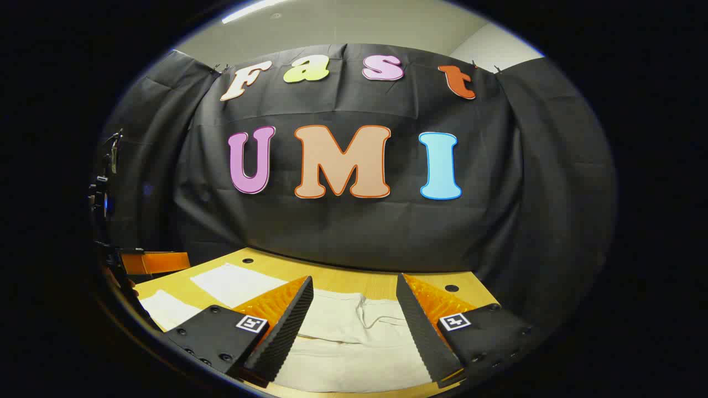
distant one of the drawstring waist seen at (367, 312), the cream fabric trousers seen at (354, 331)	the drawstring waist
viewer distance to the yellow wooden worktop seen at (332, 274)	59.9cm
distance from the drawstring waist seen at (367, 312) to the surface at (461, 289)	34.2cm
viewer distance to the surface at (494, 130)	49.5cm
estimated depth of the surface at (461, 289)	46.5cm
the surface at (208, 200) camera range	59.7cm
